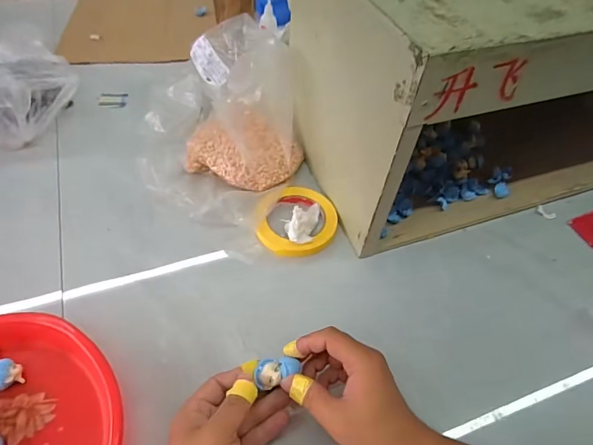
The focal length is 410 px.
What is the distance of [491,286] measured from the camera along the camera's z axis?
0.513 meters

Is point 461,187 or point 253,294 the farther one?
point 461,187

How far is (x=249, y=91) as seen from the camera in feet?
1.692

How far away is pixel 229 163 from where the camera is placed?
1.899 feet

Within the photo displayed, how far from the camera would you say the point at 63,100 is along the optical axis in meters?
0.604

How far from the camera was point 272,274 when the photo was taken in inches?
19.95

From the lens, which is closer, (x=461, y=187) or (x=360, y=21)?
(x=360, y=21)

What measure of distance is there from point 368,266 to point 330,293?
65mm

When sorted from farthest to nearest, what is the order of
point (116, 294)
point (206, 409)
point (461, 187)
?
point (461, 187) > point (116, 294) > point (206, 409)

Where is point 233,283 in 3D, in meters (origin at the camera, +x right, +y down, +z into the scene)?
(-0.077, 0.074, 0.494)

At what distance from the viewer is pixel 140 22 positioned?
86.7cm

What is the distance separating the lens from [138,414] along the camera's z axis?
392 millimetres

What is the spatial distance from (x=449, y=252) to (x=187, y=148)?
0.398 metres

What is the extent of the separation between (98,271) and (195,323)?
0.140 metres

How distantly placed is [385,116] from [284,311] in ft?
0.804

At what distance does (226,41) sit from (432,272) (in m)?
0.455

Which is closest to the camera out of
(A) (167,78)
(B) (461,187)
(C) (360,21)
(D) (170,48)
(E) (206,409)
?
(E) (206,409)

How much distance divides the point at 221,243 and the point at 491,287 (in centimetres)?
35.1

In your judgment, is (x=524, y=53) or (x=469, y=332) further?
(x=469, y=332)

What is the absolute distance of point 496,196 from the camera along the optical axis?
1.923 ft

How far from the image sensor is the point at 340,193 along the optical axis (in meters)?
0.544

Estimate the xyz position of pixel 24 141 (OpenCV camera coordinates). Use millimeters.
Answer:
(-404, -120, 605)

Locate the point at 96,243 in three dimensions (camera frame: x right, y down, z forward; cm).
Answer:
(-25.2, 2.6, 51.3)
